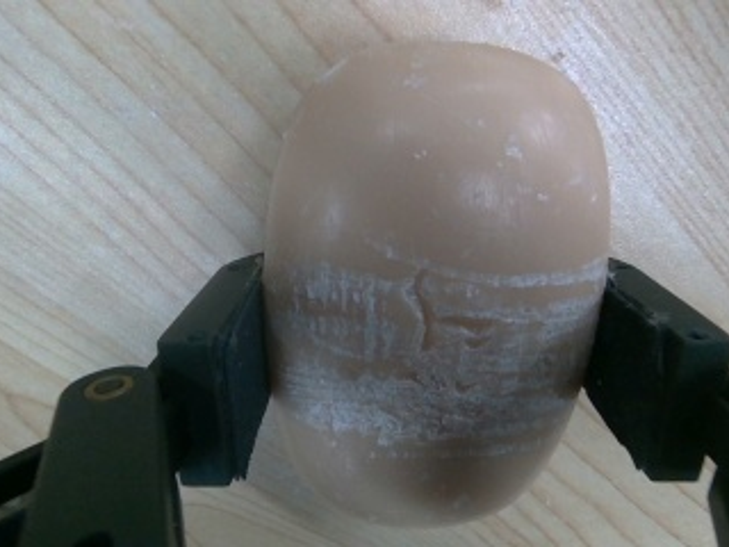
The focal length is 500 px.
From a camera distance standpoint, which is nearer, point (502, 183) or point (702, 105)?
point (502, 183)

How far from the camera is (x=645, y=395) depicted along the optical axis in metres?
0.071

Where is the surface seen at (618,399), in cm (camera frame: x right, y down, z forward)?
(4.1, 2.1, 7.8)

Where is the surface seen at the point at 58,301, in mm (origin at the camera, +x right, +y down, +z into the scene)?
(-63, 6, 107)

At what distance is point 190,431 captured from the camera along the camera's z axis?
70 millimetres

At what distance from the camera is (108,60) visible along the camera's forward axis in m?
0.089

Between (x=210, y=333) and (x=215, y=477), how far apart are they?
22 mm

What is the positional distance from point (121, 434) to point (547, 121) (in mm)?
66

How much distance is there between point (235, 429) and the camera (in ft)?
0.234

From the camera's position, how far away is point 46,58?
0.294 feet

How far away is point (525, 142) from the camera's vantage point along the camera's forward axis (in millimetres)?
64

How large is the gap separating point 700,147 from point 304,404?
8.6 cm

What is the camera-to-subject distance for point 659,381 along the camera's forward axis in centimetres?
6.8

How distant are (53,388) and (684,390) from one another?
0.125m

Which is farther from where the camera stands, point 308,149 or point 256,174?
point 256,174

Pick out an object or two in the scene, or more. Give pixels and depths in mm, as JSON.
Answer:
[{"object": "tan oval soap bar", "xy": [438, 229], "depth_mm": 65}, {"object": "wooden table", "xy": [53, 149], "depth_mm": 95}]

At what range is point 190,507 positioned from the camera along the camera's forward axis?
12.6 cm
